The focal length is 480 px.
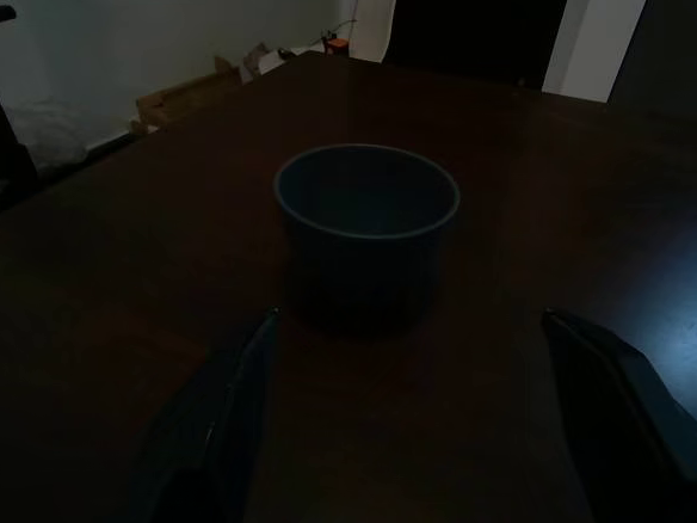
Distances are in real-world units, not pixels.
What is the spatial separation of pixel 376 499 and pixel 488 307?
0.124 m

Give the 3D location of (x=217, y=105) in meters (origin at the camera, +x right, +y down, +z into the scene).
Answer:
(-0.126, -0.150, 0.470)

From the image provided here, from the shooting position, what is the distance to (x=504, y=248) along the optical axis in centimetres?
30.4

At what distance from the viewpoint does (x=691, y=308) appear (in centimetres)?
26.6

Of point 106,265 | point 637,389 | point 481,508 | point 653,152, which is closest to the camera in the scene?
point 637,389

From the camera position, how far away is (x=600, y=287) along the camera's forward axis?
0.913 feet

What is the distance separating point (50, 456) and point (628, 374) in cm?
19.6

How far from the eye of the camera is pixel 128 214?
12.48 inches

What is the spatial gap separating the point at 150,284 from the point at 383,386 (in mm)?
137

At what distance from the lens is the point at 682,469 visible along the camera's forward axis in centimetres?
6.2

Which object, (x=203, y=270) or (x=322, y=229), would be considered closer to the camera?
(x=322, y=229)

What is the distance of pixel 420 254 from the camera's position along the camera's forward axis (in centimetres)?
22.4

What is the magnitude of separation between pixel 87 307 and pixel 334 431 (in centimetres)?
14.3

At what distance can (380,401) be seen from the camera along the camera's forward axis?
8.18 inches

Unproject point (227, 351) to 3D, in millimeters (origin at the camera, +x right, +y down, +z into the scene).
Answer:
(-22, 16, 88)

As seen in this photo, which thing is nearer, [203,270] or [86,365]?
[86,365]

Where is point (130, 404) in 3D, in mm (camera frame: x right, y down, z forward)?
(-90, 59, 202)

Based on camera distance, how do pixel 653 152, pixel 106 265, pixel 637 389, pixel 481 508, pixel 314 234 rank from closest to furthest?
pixel 637 389, pixel 481 508, pixel 314 234, pixel 106 265, pixel 653 152

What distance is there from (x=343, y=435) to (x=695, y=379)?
170 millimetres

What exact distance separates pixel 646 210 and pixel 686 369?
6.44 inches

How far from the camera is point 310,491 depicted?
0.176m

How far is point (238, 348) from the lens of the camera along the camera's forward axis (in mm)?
89
